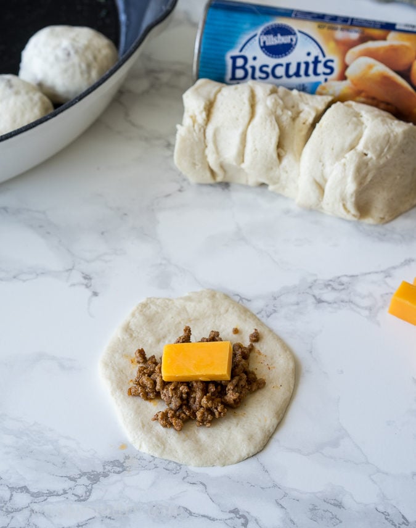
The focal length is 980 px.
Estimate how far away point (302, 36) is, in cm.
70.1
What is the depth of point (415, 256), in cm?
68.9
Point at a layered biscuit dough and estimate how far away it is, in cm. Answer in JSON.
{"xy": [246, 133], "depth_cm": 68.3}
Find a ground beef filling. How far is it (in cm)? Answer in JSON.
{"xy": [195, 391], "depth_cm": 60.8}
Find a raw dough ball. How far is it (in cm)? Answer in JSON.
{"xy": [66, 60], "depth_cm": 71.4}
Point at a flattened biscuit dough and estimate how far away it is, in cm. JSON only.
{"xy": [236, 421], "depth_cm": 60.9}
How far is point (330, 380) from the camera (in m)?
0.631
